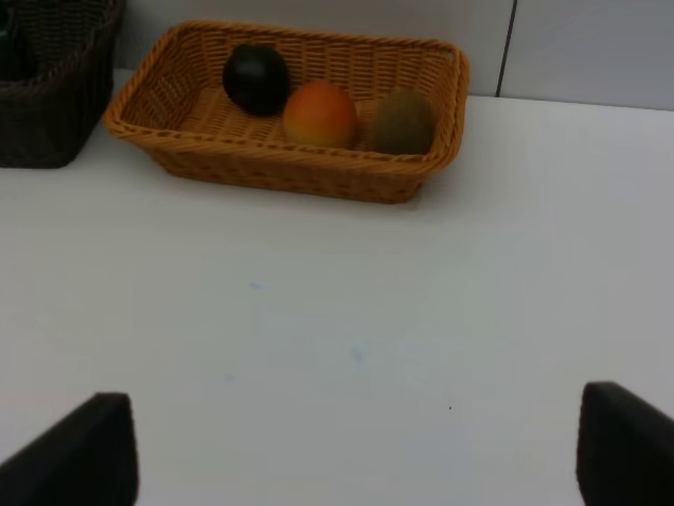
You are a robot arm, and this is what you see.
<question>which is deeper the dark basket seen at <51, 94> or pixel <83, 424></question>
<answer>the dark basket seen at <51, 94></answer>
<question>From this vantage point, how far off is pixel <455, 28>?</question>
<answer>628 millimeters</answer>
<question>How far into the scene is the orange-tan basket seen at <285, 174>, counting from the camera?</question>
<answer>536 millimeters</answer>
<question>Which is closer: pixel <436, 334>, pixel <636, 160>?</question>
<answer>pixel <436, 334></answer>
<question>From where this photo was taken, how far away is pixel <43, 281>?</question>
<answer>498 millimeters</answer>
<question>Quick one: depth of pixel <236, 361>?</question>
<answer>445 millimeters</answer>
